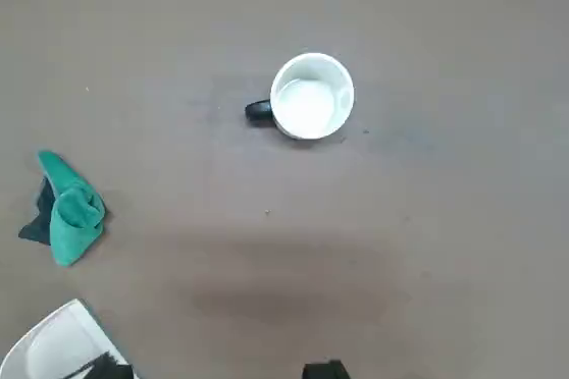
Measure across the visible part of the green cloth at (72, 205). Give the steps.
Physical span ≈ 6.5 cm
Opposite edges: (52, 208), (102, 202)
Span in pixels = √((102 - 52)² + (208 - 202)²) = 50 px
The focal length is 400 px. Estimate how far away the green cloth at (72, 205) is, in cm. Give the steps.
Distance from the camera = focal length × physical span / span in pixels = 400 × 6.5 / 50 = 52.0 cm
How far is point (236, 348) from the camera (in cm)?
60.7
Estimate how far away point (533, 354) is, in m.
0.600
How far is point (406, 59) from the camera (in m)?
0.516
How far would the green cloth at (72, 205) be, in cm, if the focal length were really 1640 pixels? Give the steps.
Distance from the camera = focal length × physical span / span in pixels = 1640 × 6.5 / 50 = 213.2 cm
